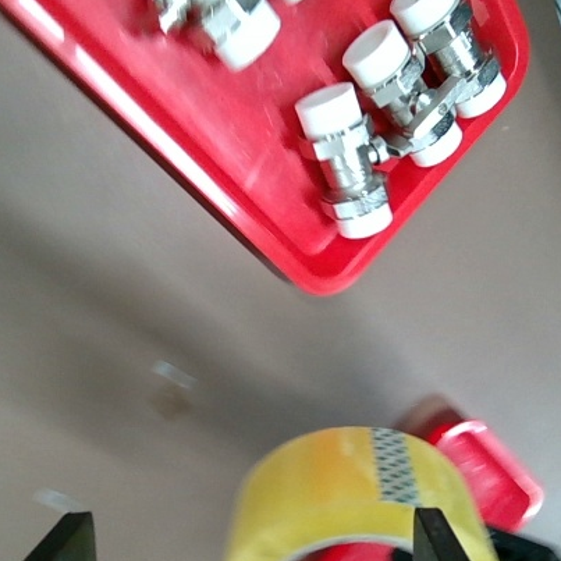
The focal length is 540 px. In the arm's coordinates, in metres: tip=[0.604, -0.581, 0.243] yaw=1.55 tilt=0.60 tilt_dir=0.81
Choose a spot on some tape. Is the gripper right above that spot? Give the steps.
Tape: at (337, 485)
Where the gripper would land: (107, 260)
Error right in the image: about 0.045 m
Error up in the image: about -0.028 m
Image right, in the arm's axes = (cos(yaw), sin(yaw)) = (cos(1.55), sin(1.55)) = (0.021, 1.000)
Image up, in the arm's axes = (-sin(yaw), cos(yaw)) = (-1.000, 0.021)
Move = error right * image right + error up * image up = 0.045 * (0.021, 1.000) + (-0.028) * (-1.000, 0.021) = (0.029, 0.044) m
Goal = tip + move = (0.604, -0.581) + (0.029, 0.044) = (0.633, -0.537) m
Distance to move = sqrt(0.029^2 + 0.044^2) = 0.053 m
Lined up (within 0.02 m)? 0.053 >= 0.02, so no
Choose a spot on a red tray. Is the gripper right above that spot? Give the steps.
Red tray: at (220, 128)
Where the gripper would land: (107, 260)
Error right in the image: about 0.086 m
Error up in the image: about 0.077 m
Image right, in the arm's axes = (cos(yaw), sin(yaw)) = (cos(1.55), sin(1.55)) = (0.021, 1.000)
Image up, in the arm's axes = (-sin(yaw), cos(yaw)) = (-1.000, 0.021)
Move = error right * image right + error up * image up = 0.086 * (0.021, 1.000) + 0.077 * (-1.000, 0.021) = (-0.075, 0.088) m
Goal = tip + move = (0.604, -0.581) + (-0.075, 0.088) = (0.529, -0.493) m
Distance to move = sqrt((-0.075)^2 + 0.088^2) = 0.116 m
Lined up (within 0.02 m)? 0.116 >= 0.02, so no
